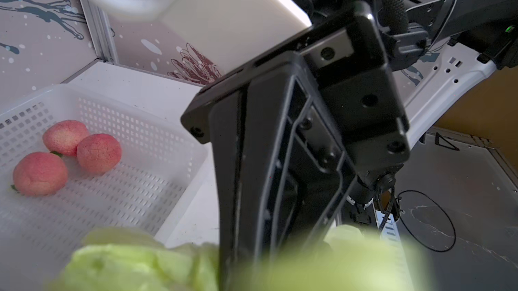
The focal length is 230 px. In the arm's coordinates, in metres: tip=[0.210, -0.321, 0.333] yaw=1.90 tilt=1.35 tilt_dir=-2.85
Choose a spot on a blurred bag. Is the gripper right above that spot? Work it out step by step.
Blurred bag: pixel (318, 285)
Spot straight below the gripper: below the image
Gap right in the image ≈ 0.007 m
Gap up in the image ≈ -0.018 m (measured parallel to the ground, though from here the point appears above the landing spot)
Image right, in the arm's axes = (cos(yaw), sin(yaw)) = (cos(1.90), sin(1.90)) = (-0.323, 0.946)
Image up, in the arm's axes = (-sin(yaw), cos(yaw)) = (-0.946, -0.323)
Move = gap right × image right + gap up × image up = 0.007 × (-0.323, 0.946) + (-0.018) × (-0.946, -0.323) = (0.015, 0.012) m
New position = tip + move = (0.210, -0.321) + (0.015, 0.012) = (0.225, -0.309) m
Length of the move = √(0.015² + 0.012²) = 0.019 m
Lined up (within 0.02 m)? 0.019 < 0.02, so yes
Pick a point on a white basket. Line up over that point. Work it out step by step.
White basket: pixel (140, 133)
Spot straight below the gripper: below the image
Gap right in the image ≈ -0.218 m
Gap up in the image ≈ 0.290 m
Image right, in the arm's axes = (cos(yaw), sin(yaw)) = (cos(1.90), sin(1.90)) = (-0.323, 0.946)
Image up, in the arm's axes = (-sin(yaw), cos(yaw)) = (-0.946, -0.323)
Move = gap right × image right + gap up × image up = -0.218 × (-0.323, 0.946) + 0.290 × (-0.946, -0.323) = (-0.204, -0.300) m
New position = tip + move = (0.210, -0.321) + (-0.204, -0.300) = (0.006, -0.621) m
Length of the move = √((-0.204)² + (-0.300)²) = 0.363 m
Already lined up (within 0.02 m)? 0.363 ≥ 0.02, so no
